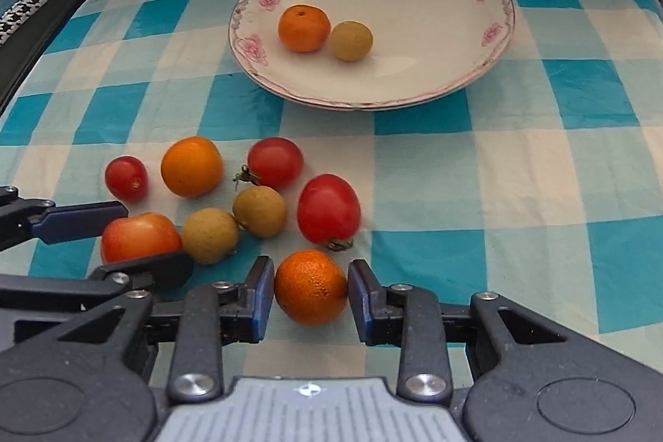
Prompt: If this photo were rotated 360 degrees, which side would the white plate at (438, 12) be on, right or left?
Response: right

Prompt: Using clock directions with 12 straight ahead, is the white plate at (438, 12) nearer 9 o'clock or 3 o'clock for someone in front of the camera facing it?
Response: 9 o'clock

